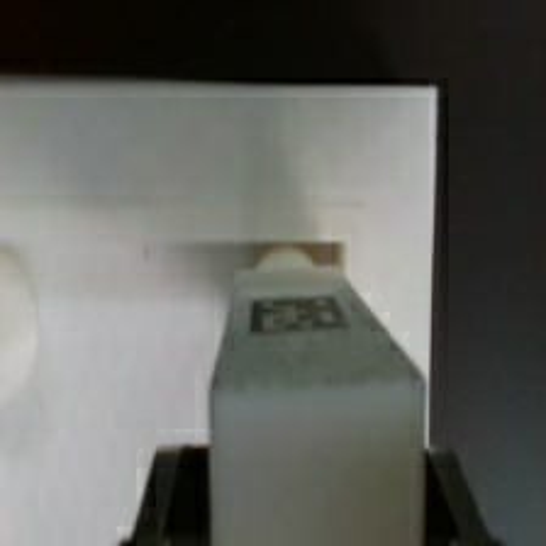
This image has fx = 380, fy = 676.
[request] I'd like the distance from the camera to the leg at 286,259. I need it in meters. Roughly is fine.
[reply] About 0.12 m.
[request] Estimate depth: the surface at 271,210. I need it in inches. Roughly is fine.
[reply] About 5 in.
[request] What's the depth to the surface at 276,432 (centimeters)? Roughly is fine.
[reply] About 6 cm.
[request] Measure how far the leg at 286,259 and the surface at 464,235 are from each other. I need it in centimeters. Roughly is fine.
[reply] About 7 cm.
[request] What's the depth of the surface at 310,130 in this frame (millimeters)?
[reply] About 118 mm.
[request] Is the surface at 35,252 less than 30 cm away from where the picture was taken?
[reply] Yes.
